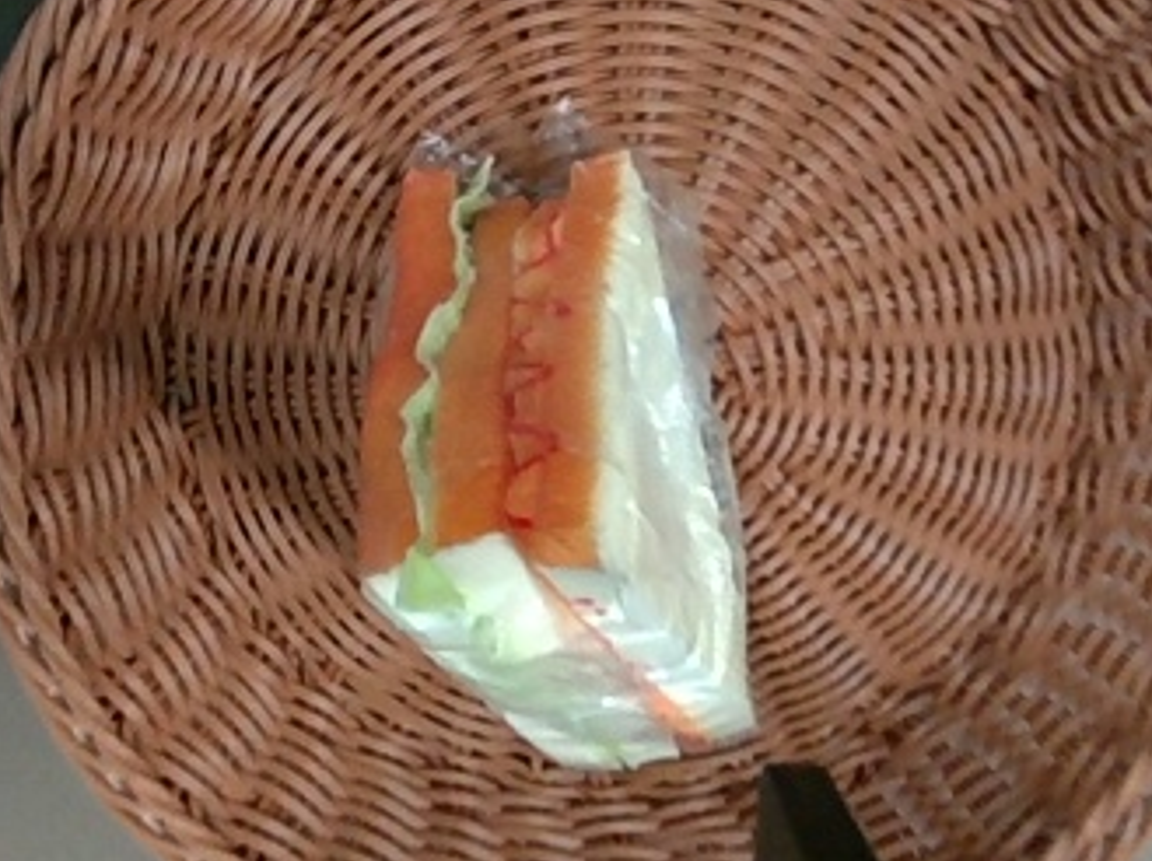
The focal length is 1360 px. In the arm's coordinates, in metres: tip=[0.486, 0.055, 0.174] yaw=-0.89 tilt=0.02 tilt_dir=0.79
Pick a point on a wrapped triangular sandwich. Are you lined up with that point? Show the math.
Wrapped triangular sandwich: pixel (547, 460)
Spot straight below the gripper: (390, 636)
Error right in the image ~ 0.025 m
Error up in the image ~ 0.027 m
Image right, in the arm's axes = (cos(yaw), sin(yaw)) = (cos(-0.89), sin(-0.89)) = (0.629, -0.777)
Image up, in the arm's axes = (-sin(yaw), cos(yaw)) = (0.777, 0.629)
Move = error right * image right + error up * image up = 0.025 * (0.629, -0.777) + 0.027 * (0.777, 0.629) = (0.037, -0.002) m
Goal = tip + move = (0.486, 0.055) + (0.037, -0.002) = (0.523, 0.053) m
Distance to move = sqrt(0.037**2 + (-0.002)**2) = 0.037 m
Lined up (within 0.02 m)? 0.037 >= 0.02, so no
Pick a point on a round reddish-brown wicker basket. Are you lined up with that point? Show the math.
Round reddish-brown wicker basket: pixel (1090, 127)
Spot straight below the gripper: (390, 636)
Error right in the image ~ 0.152 m
Error up in the image ~ 0.079 m
Image right, in the arm's axes = (cos(yaw), sin(yaw)) = (cos(-0.89), sin(-0.89)) = (0.629, -0.777)
Image up, in the arm's axes = (-sin(yaw), cos(yaw)) = (0.777, 0.629)
Move = error right * image right + error up * image up = 0.152 * (0.629, -0.777) + 0.079 * (0.777, 0.629) = (0.157, -0.068) m
Goal = tip + move = (0.486, 0.055) + (0.157, -0.068) = (0.643, -0.013) m
Distance to move = sqrt(0.157**2 + (-0.068)**2) = 0.171 m
Lined up (within 0.02 m)? 0.171 >= 0.02, so no
